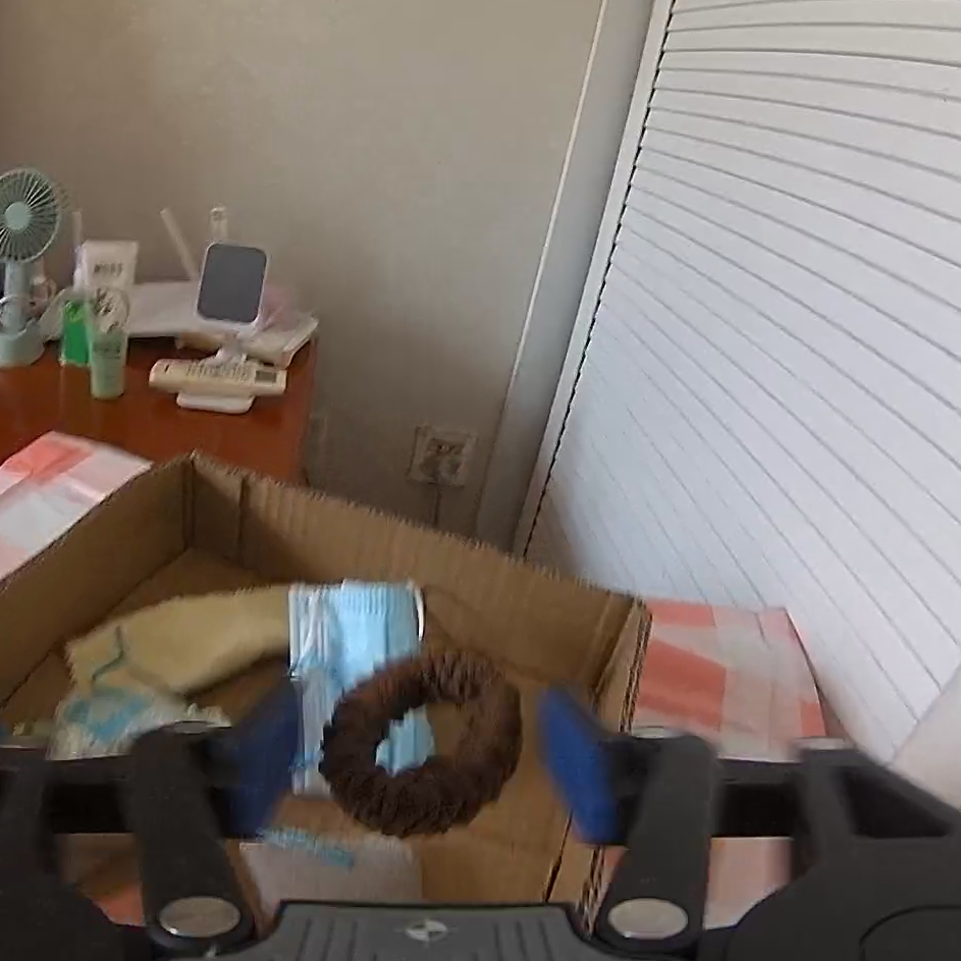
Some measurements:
> Where would the box at (188, 528) land, bottom or top, once the image is given a quarter-turn counterclockwise?
bottom
> Bucketing x into two bins where bin 0 is the left half, which does the part of the box at (188, 528) fall in, column 0 or column 1?
column 0
